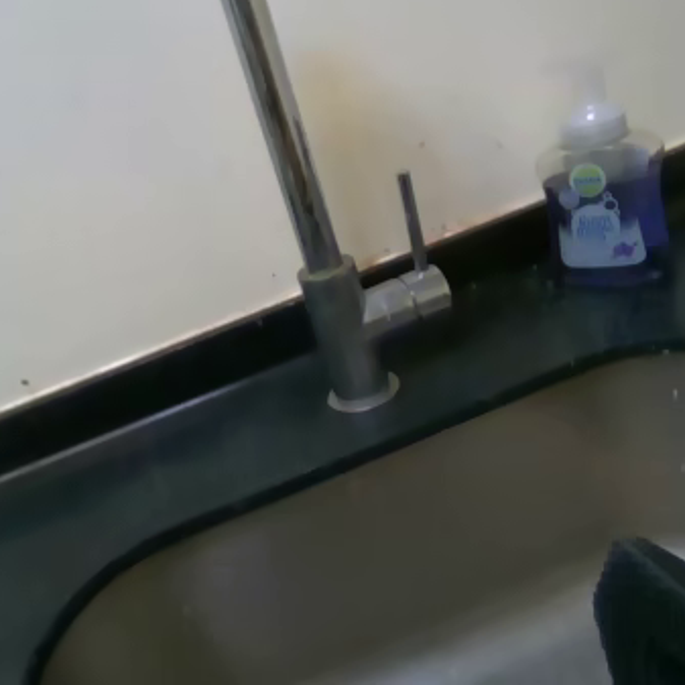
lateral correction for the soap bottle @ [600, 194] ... right
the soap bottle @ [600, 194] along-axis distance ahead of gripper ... 15.1 in
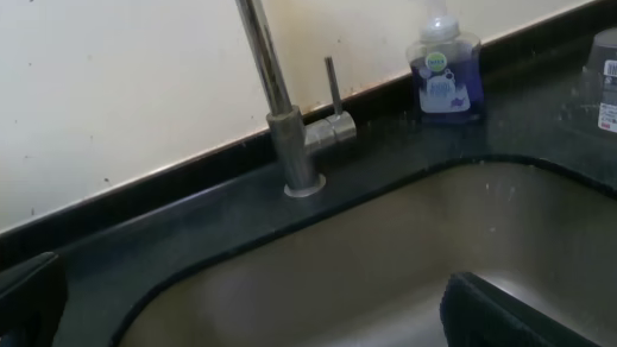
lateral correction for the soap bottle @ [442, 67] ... right
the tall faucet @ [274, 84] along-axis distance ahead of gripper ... 12.4 in
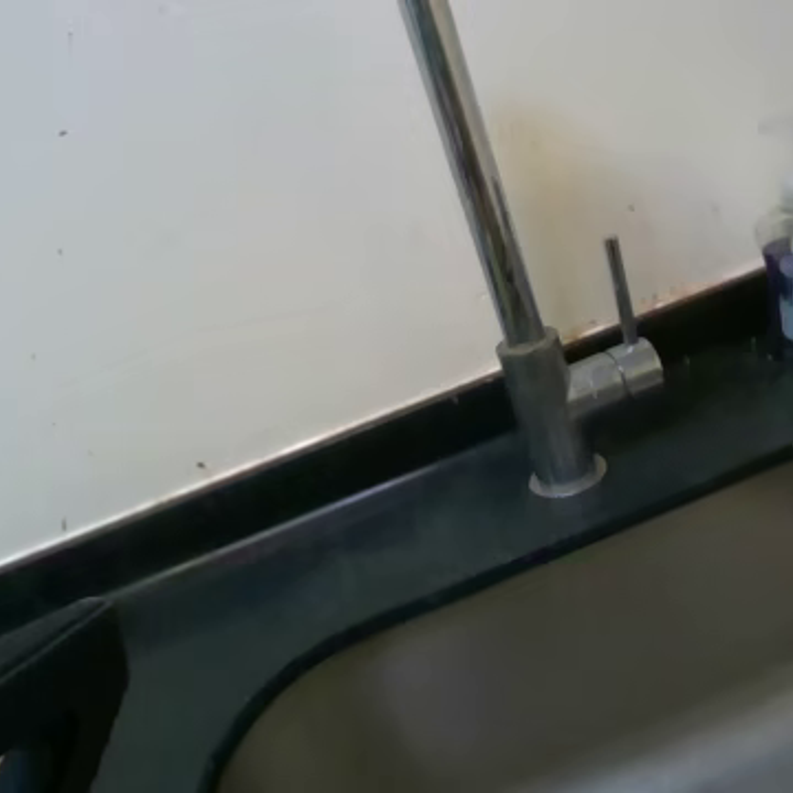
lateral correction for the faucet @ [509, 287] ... right
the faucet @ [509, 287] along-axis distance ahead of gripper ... 12.4 in
